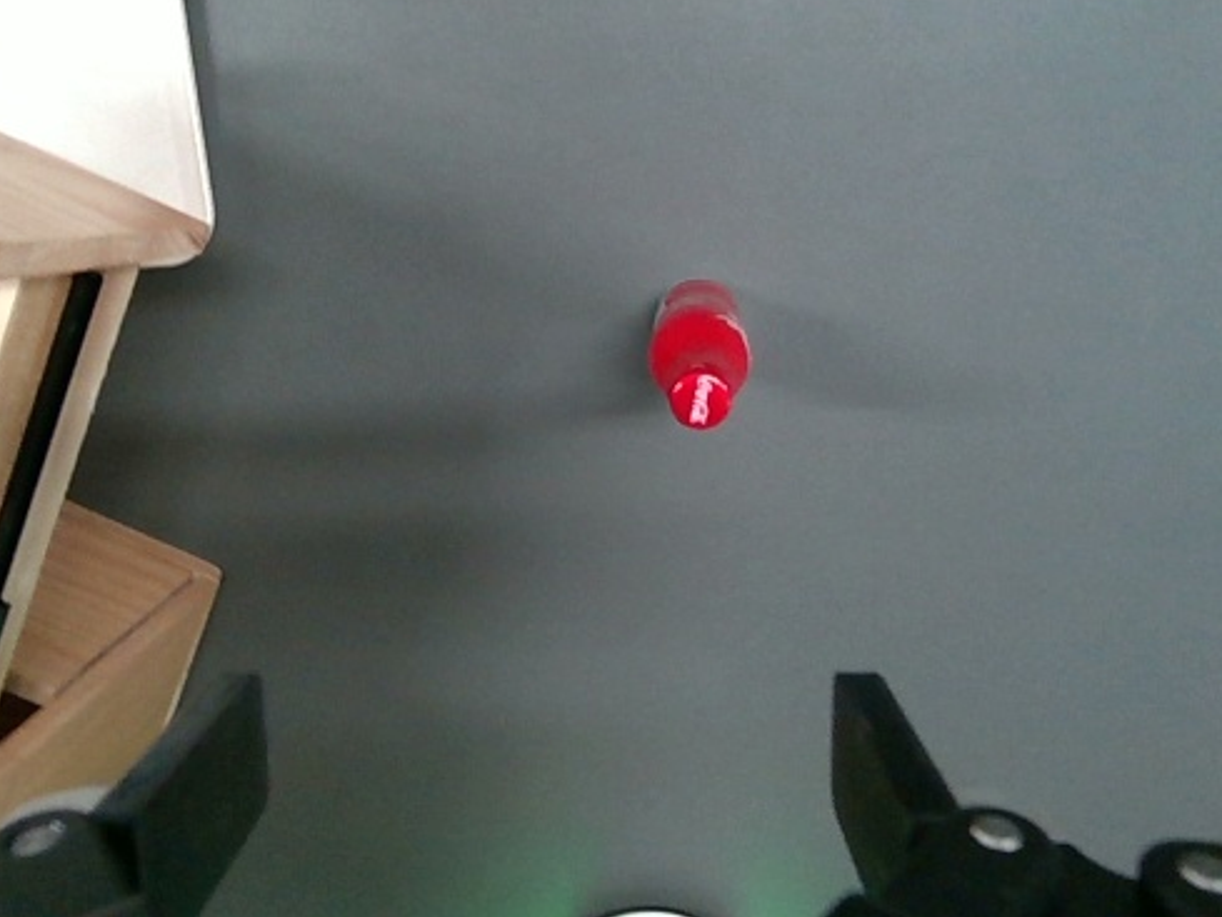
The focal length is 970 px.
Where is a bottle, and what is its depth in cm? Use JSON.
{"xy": [700, 346], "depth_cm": 46.4}
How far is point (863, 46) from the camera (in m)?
0.566
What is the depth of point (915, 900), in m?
0.085
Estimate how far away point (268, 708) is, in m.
0.704
